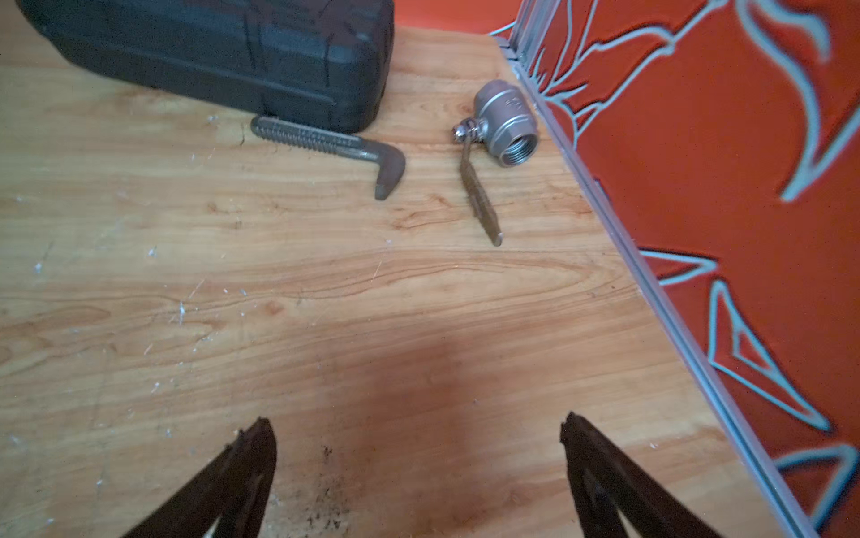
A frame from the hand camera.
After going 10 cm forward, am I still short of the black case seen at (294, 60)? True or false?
true

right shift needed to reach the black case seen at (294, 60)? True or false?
false

